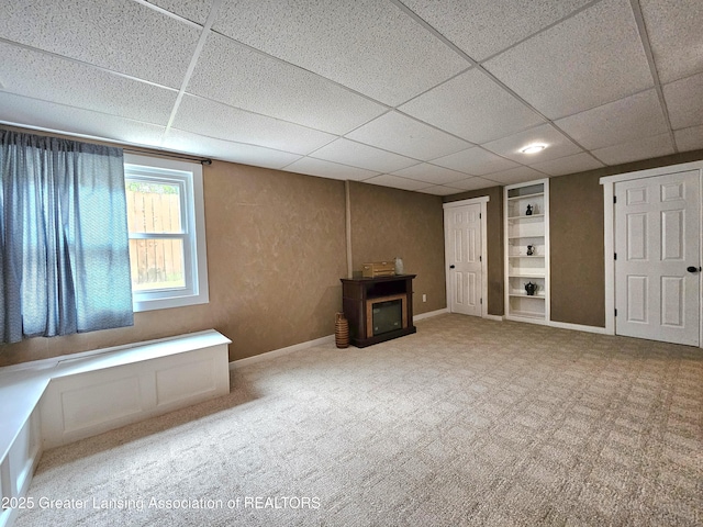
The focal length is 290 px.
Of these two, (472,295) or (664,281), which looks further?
(472,295)

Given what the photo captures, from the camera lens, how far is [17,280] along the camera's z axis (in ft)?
7.28

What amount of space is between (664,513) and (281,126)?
10.7 ft

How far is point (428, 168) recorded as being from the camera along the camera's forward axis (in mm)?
3816

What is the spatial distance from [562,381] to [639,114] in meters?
2.37

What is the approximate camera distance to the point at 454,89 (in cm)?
192

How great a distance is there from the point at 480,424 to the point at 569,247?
362cm

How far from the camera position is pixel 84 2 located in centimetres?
117

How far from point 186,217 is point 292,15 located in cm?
245

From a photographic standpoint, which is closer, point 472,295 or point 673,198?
point 673,198

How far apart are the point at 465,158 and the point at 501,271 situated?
2.53 meters

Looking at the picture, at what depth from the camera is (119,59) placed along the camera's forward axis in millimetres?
1526

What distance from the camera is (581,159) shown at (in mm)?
3617

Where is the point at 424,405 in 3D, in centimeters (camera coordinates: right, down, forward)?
(60, 116, 238)

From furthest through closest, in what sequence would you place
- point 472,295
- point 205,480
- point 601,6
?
point 472,295
point 205,480
point 601,6

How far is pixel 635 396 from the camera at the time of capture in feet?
7.86

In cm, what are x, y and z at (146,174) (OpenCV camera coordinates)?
(-205, -90, 291)

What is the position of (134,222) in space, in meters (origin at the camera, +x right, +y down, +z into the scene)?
(-2.12, -0.40, 2.84)

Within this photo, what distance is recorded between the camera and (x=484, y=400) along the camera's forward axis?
2436 millimetres

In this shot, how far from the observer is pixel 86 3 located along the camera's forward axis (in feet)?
3.85

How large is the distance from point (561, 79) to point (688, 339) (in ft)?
12.7

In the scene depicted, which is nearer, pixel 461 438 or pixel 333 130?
pixel 461 438

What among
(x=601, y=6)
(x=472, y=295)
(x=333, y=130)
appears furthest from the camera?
(x=472, y=295)
